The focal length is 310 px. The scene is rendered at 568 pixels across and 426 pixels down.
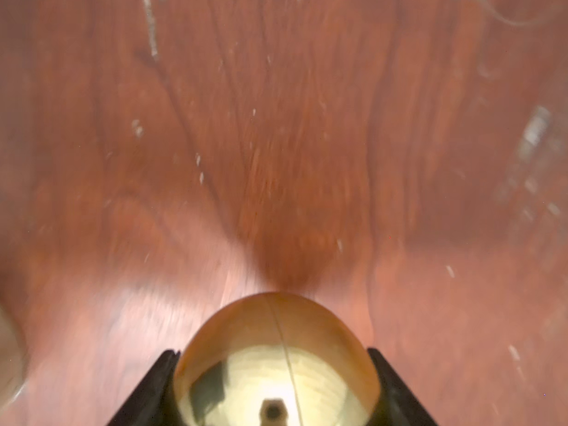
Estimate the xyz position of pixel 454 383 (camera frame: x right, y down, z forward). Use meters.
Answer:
(0.071, 0.066, 0.136)

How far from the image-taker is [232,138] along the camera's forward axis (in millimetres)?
112

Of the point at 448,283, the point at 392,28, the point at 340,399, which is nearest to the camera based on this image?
the point at 340,399

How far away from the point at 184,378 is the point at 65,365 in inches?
4.66

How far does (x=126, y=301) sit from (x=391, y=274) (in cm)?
11.1

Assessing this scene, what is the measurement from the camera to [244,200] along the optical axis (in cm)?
11.8

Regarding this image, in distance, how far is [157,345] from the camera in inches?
5.52

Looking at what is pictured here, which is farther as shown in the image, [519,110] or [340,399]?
[519,110]

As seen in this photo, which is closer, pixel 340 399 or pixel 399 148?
pixel 340 399

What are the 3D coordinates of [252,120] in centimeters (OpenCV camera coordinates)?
(-1.1, -3.1, 10.9)

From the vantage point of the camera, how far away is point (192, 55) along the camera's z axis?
0.340 ft

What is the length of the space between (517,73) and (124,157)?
139 millimetres

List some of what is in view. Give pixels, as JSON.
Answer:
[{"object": "shiny gold ornament", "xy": [275, 379]}]

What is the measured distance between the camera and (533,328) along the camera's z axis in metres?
0.13

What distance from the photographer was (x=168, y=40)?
0.10 metres

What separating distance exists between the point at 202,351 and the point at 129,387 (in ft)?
0.35

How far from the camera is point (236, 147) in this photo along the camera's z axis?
0.11 metres

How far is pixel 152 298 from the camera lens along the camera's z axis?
0.13 meters
